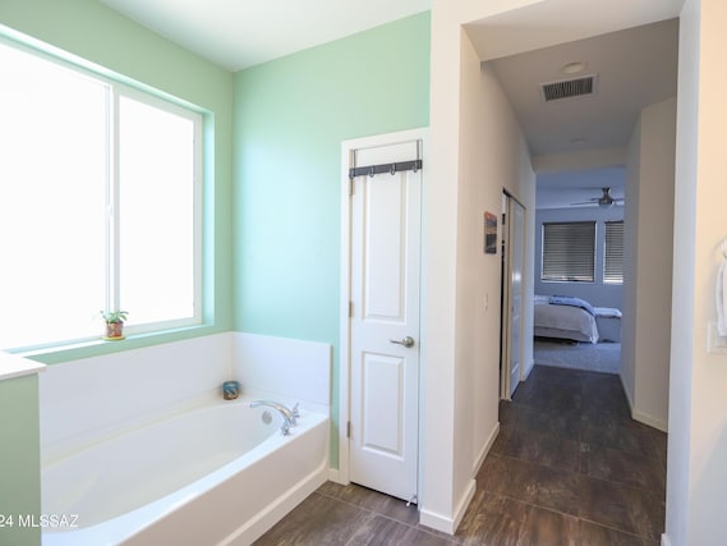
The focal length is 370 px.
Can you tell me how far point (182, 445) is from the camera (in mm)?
2442

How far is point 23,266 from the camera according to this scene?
2006 mm

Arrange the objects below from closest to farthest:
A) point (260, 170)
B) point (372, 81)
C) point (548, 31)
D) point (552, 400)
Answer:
1. point (548, 31)
2. point (372, 81)
3. point (260, 170)
4. point (552, 400)

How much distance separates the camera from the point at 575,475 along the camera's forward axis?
2.41 metres

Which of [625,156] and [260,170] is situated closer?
[260,170]

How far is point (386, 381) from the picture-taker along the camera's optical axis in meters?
2.22

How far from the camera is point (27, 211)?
2.02 m

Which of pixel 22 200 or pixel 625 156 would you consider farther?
pixel 625 156

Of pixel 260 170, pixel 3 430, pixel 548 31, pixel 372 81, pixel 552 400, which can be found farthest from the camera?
pixel 552 400

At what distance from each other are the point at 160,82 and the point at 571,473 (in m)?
3.71

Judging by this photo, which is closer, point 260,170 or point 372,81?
point 372,81

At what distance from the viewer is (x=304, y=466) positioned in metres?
2.22

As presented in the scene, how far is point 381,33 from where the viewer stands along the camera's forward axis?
2.19 meters

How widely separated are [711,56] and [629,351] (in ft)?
10.4

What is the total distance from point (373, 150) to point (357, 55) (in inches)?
24.0

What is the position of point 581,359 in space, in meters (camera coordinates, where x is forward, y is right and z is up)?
(5.32, 3.22, -1.28)

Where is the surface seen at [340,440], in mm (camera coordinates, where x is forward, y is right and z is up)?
(2368, -143, -1070)

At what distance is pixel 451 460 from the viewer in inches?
73.3

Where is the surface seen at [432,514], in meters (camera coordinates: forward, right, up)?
(1.92, 0.36, -1.26)

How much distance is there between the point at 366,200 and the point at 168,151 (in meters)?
1.49

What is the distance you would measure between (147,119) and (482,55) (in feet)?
7.10

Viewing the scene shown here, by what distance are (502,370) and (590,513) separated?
1.67m

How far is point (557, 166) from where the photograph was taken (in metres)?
4.59
